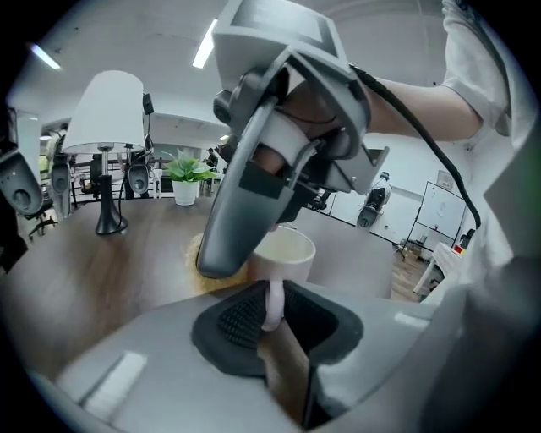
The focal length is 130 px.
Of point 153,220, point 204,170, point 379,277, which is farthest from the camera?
point 204,170

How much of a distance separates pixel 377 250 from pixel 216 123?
399.5 cm

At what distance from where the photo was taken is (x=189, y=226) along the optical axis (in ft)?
1.01

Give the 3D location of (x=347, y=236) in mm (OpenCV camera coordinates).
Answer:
(290, 71, 452)

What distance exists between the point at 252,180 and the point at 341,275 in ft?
0.84

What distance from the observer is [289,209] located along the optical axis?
0.13m

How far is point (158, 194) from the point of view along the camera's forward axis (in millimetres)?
2532

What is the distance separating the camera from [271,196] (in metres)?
0.07

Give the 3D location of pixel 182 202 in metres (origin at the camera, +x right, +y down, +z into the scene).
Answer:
(-0.358, -0.062, 0.447)

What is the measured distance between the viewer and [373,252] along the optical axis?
0.35m

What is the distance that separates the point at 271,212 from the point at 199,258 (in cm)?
5.7

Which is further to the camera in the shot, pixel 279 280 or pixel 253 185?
pixel 279 280

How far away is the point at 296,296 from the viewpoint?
2.79 inches

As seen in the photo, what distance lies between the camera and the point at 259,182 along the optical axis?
66 mm

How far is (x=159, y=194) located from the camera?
8.380 ft

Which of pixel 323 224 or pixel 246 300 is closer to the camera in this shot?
pixel 246 300

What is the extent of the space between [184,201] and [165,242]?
0.947ft
